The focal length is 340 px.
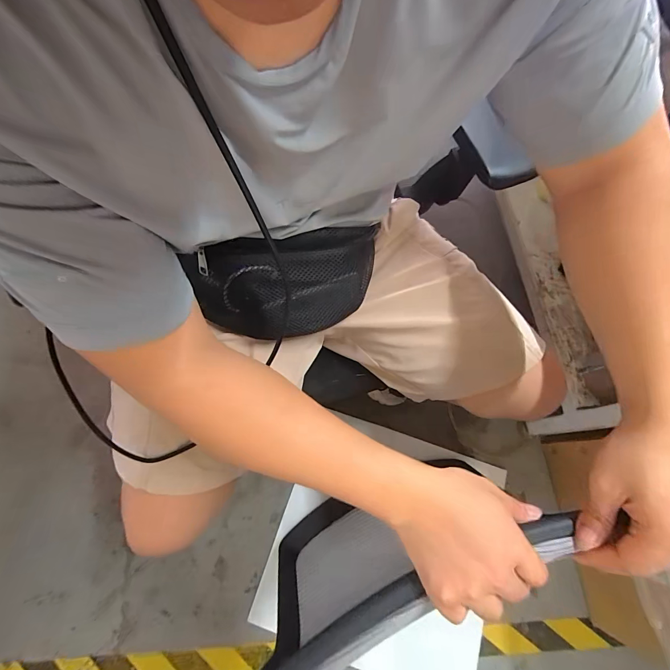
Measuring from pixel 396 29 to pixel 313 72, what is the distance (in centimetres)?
5.8

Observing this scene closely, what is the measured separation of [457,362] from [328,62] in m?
0.364

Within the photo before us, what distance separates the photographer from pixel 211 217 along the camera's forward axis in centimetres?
28.2

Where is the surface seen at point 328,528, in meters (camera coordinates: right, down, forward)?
(-0.015, 0.453, 0.785)

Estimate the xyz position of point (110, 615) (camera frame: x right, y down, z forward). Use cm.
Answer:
(-50.8, 63.3, 75.8)

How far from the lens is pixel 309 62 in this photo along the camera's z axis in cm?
21.8

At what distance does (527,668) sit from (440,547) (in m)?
0.782

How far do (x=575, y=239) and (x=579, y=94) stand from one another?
0.129 metres

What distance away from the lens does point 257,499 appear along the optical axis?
84.5 centimetres

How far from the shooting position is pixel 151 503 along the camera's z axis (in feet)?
1.393

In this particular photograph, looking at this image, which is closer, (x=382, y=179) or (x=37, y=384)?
(x=382, y=179)

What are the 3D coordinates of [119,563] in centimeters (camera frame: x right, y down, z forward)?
(-51.2, 54.2, 79.7)

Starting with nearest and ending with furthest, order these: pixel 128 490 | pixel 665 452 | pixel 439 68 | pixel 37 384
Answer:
pixel 439 68 < pixel 665 452 < pixel 128 490 < pixel 37 384

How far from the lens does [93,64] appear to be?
16.7 centimetres

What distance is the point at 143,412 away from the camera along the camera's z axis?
41.7 centimetres

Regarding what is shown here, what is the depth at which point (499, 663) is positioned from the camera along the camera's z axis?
72.6 cm

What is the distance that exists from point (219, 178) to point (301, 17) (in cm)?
11.7

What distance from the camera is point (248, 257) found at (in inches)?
14.37

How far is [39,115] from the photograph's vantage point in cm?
16.6

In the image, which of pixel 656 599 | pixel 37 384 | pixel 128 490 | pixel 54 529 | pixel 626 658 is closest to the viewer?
pixel 128 490

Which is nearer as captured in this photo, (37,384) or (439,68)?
(439,68)

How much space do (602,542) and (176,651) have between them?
34.13 inches

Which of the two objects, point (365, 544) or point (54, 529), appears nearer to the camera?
point (365, 544)
